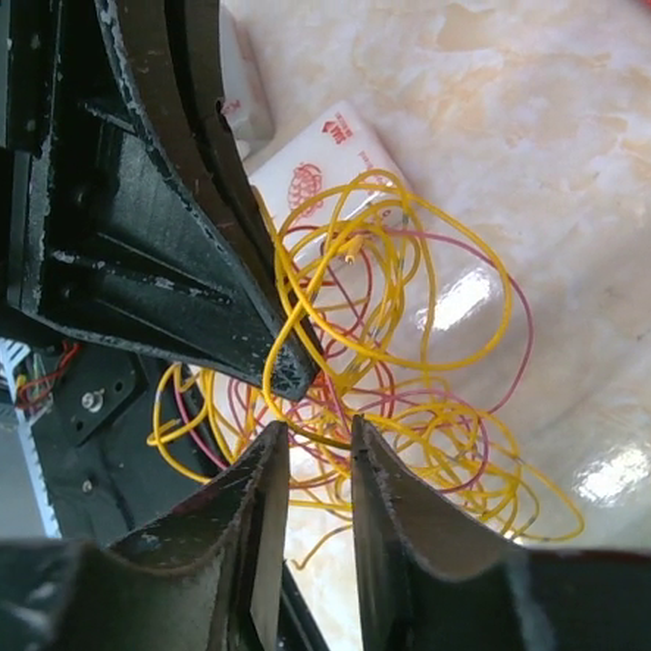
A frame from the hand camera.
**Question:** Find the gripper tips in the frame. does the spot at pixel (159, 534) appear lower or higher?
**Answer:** lower

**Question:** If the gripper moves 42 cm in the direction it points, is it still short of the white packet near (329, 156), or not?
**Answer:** no

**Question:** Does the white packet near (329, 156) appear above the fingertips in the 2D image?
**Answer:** yes

